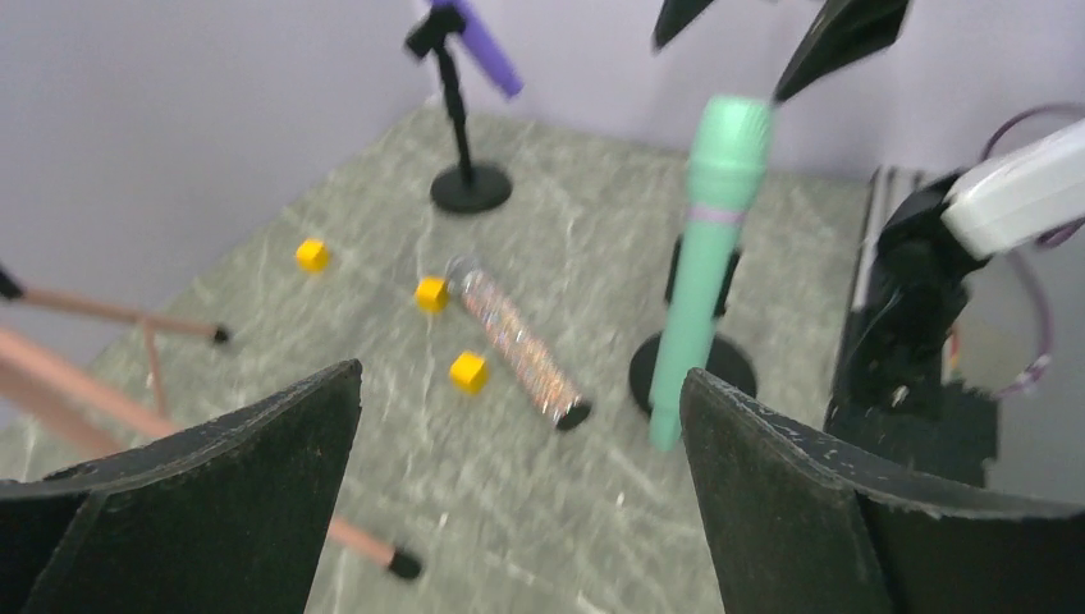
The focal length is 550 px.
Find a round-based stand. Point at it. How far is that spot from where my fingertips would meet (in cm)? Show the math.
Where the fingertips would meet: pixel (518, 375), depth ~ 14.9 cm
Round-based stand: pixel (461, 198), depth ~ 71.5 cm
Forward = object depth - fingertip depth = 71.5 - 14.9 = 56.6 cm
Right of the fingertips ~ -9.7 cm
Down from the fingertips ~ -16.2 cm
Total distance = sqrt(forward**2 + right**2 + down**2) = sqrt(56.6**2 + (-9.7)**2 + (-16.2)**2) = 59.7 cm
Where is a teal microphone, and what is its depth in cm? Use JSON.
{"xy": [728, 152], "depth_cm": 30.6}
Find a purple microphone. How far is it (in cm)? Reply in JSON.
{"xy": [480, 44], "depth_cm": 59.5}
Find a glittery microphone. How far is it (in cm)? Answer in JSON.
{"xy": [559, 399], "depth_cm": 46.9}
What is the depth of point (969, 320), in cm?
53.6
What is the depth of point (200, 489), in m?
0.080
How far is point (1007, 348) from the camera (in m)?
0.509
